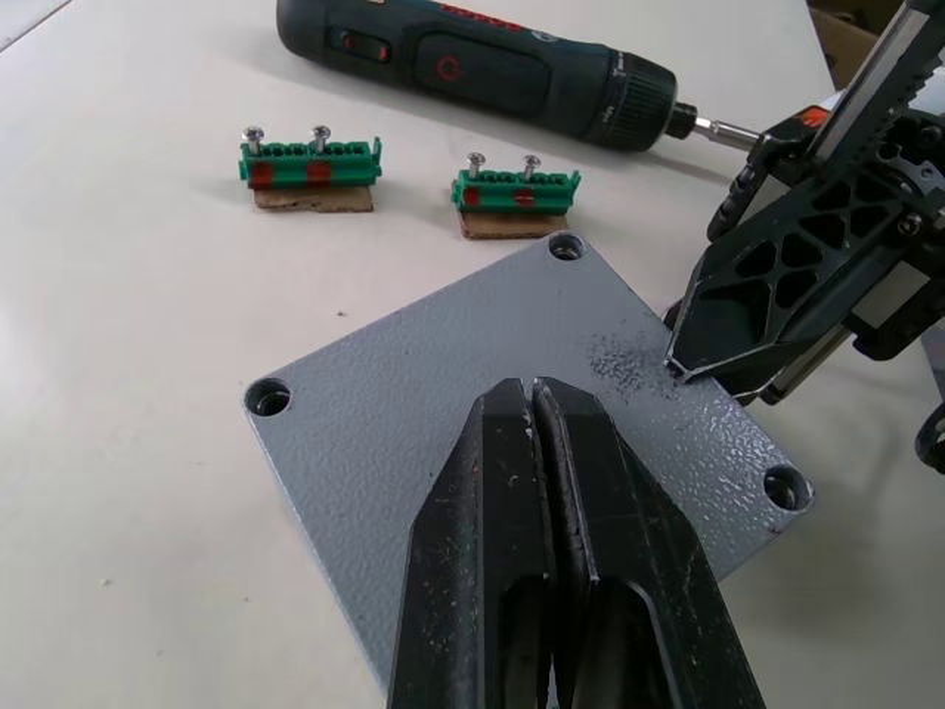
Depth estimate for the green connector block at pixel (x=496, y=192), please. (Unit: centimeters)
The green connector block at pixel (x=496, y=192) lies at roughly 21.7 cm from the camera.
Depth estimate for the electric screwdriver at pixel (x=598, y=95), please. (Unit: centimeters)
The electric screwdriver at pixel (x=598, y=95) lies at roughly 24.4 cm from the camera.
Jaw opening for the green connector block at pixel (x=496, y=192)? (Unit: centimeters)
Measured across, the green connector block at pixel (x=496, y=192) comes to 1.5 cm.
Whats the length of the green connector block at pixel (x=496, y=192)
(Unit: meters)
Judging from the image, the green connector block at pixel (x=496, y=192) is about 0.047 m long.
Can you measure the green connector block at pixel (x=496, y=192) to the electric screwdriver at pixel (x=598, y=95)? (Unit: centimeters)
The electric screwdriver at pixel (x=598, y=95) lies at a distance from the green connector block at pixel (x=496, y=192) of about 7.1 cm.
